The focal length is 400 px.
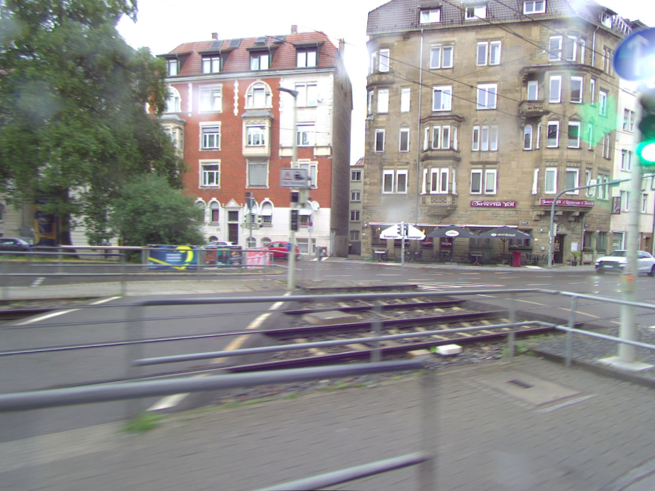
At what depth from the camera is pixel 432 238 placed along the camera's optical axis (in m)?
35.0

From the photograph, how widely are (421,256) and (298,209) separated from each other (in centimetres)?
1105

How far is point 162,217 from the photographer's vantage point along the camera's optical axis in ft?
54.9

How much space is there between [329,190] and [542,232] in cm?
1813

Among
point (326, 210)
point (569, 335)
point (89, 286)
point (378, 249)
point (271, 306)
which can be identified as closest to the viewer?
point (569, 335)

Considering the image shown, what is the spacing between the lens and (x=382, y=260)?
2996 cm

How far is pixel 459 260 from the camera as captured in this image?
32014 millimetres

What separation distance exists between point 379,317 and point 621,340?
3.72 metres

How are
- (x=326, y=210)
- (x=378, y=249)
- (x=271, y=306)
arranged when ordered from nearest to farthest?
(x=271, y=306) < (x=378, y=249) < (x=326, y=210)

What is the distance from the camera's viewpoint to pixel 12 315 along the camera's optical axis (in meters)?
6.98

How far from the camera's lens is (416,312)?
8.99 meters

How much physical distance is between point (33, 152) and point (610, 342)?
1888 centimetres

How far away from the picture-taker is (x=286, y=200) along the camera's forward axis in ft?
123

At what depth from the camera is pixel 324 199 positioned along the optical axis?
3663cm

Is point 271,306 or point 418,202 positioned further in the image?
point 418,202

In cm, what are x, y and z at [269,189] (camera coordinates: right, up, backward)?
(-544, 505, -3758)

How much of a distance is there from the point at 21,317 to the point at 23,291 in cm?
279

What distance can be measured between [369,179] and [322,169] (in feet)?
14.4

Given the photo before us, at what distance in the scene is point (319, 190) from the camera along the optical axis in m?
36.7

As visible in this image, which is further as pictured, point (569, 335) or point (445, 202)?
point (445, 202)

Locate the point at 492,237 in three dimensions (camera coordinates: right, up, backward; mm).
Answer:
(13775, 639, -34013)

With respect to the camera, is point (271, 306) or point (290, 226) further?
point (290, 226)

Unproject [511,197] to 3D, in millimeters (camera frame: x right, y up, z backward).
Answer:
(15101, 3747, -33459)
